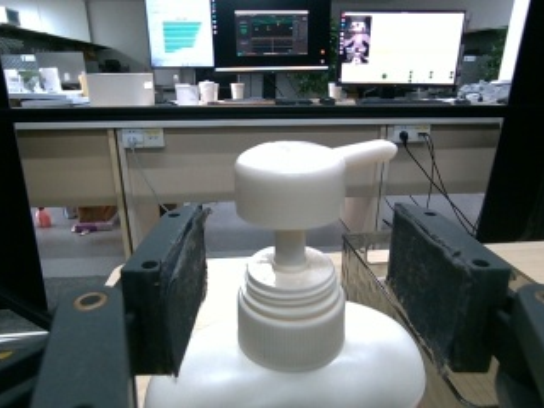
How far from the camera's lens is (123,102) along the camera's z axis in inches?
61.80

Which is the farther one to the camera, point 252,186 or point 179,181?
point 179,181

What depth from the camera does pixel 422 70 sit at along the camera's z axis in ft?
5.95

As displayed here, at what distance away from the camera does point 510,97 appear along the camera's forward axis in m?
1.22

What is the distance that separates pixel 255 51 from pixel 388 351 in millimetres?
1945

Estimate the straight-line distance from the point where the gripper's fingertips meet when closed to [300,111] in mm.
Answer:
1063

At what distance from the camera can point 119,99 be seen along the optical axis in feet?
5.13

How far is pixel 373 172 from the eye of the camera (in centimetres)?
172.8

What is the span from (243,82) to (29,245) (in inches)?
52.97

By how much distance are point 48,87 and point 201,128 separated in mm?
814

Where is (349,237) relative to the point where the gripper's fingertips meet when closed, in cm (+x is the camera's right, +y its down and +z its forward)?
(8.8, 3.4, 35.2)

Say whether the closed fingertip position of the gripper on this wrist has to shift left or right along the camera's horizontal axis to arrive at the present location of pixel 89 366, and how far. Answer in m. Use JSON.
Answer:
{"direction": "left", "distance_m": 0.035}

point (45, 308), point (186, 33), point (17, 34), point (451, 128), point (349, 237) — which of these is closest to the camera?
point (349, 237)

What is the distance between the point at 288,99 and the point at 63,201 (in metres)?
1.21

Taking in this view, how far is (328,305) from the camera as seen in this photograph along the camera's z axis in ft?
0.37

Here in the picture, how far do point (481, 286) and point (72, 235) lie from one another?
2.44 meters

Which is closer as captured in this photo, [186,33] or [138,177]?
[138,177]

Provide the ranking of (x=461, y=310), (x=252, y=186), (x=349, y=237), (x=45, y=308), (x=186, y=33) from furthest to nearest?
1. (x=186, y=33)
2. (x=45, y=308)
3. (x=349, y=237)
4. (x=252, y=186)
5. (x=461, y=310)

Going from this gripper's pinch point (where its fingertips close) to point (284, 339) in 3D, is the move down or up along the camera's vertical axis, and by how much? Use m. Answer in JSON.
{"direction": "down", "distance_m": 0.032}

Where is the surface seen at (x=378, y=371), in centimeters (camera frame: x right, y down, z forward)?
(3.3, 5.3, 11.5)

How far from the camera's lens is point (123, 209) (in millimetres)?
1711

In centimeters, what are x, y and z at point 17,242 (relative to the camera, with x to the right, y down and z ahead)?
(-84.3, 12.7, 121.0)

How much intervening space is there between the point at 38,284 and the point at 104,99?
0.79 meters

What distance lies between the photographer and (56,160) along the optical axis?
1637mm

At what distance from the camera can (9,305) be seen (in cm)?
123.5

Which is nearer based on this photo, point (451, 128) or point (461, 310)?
point (461, 310)

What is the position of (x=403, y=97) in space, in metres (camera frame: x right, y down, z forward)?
(0.683, -0.551, 1.912)
